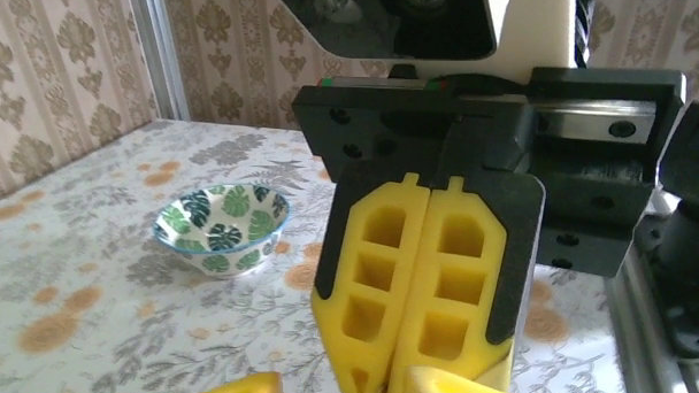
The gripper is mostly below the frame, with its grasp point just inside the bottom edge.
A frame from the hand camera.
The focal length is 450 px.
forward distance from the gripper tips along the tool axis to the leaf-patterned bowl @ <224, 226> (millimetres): 345
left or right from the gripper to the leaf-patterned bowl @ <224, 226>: left
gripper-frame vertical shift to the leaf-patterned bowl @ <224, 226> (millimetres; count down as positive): 129
